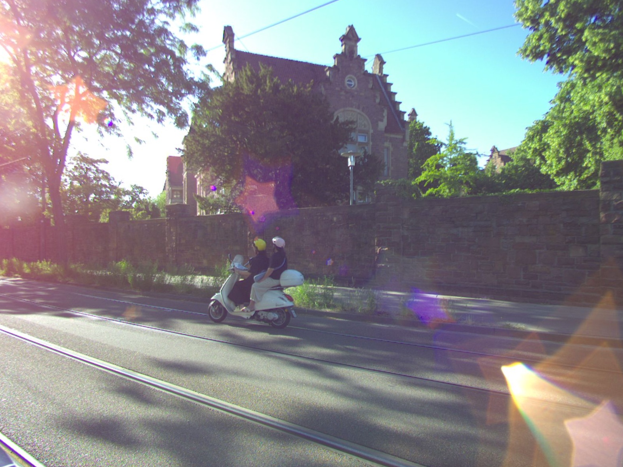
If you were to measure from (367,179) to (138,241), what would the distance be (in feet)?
36.4

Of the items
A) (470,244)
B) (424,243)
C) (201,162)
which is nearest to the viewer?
(470,244)

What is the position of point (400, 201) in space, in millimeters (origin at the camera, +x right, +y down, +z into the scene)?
(2267, -805, 10366)

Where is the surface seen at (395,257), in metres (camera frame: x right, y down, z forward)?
(2.16, 0.60, 10.41)

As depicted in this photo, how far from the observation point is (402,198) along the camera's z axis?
10.4 meters

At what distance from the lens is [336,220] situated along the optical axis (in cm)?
1155

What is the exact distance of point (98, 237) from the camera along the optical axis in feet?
64.7

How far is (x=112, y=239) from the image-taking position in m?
18.9

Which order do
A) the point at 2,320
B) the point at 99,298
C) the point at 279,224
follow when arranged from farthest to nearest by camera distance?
the point at 279,224 > the point at 99,298 > the point at 2,320

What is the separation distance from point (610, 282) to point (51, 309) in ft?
38.9

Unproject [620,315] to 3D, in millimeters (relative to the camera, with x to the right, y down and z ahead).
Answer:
(5474, 1407, 7371)

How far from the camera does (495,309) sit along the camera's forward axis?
7.89m

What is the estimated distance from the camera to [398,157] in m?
38.2

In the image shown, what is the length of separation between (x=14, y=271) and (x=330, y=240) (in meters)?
15.4

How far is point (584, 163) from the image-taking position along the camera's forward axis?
14.7 m

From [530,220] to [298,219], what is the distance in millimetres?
6248

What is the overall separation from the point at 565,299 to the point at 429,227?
3.13m

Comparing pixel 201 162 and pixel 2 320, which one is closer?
pixel 2 320

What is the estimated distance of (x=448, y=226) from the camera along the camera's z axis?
9782mm

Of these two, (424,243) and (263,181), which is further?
(263,181)

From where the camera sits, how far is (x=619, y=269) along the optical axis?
7839 millimetres

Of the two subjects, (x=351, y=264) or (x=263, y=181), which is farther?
(x=263, y=181)

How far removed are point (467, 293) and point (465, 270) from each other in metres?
0.52
